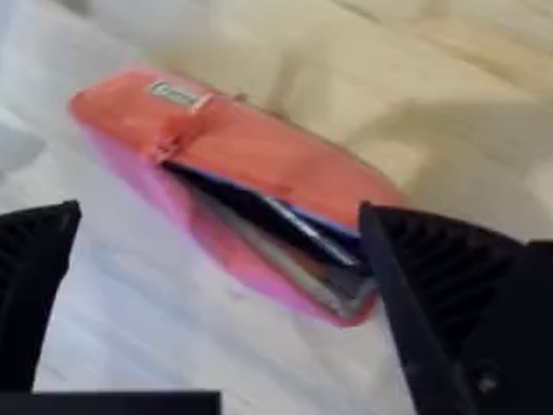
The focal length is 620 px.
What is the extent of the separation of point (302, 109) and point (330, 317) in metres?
0.141

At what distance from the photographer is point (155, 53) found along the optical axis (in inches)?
16.88

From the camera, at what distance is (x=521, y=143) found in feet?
1.318

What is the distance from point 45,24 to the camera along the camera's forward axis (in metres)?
0.438

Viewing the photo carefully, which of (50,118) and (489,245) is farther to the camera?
(50,118)

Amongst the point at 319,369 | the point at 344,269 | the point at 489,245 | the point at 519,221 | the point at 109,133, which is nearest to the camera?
the point at 489,245

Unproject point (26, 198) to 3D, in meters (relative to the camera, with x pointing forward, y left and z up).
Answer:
(0.457, 0.190, 0.007)

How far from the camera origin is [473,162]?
407mm

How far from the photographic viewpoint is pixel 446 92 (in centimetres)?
40.4

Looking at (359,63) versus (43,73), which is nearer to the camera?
(359,63)

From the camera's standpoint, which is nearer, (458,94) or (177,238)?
(458,94)

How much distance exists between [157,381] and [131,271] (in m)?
0.083

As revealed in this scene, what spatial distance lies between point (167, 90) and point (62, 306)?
19.2cm

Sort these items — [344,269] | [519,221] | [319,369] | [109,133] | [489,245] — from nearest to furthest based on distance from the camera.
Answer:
[489,245] → [109,133] → [344,269] → [519,221] → [319,369]

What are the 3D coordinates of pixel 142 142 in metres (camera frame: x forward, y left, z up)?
(0.338, 0.075, 0.036)

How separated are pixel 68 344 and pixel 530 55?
14.80 inches

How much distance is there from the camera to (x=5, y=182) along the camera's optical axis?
1.503 ft

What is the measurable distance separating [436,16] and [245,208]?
0.570ft

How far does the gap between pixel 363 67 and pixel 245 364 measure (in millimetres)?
220

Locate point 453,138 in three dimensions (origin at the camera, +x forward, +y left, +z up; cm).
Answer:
(40.7, -11.1, 4.4)

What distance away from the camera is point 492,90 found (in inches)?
15.77

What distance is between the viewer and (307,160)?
1.173 feet

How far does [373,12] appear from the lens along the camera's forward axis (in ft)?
1.327
